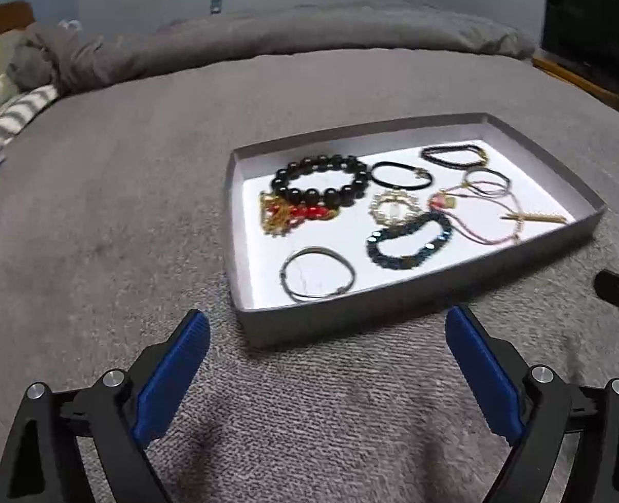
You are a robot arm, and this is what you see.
Which has the larger distance to the camera, the grey bed at (x=98, y=245) or pixel (x=115, y=89)?
=> pixel (x=115, y=89)
